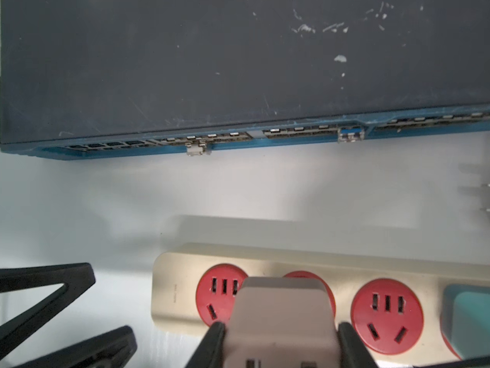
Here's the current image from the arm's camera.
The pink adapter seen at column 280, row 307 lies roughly 9 millimeters from the fingertips.
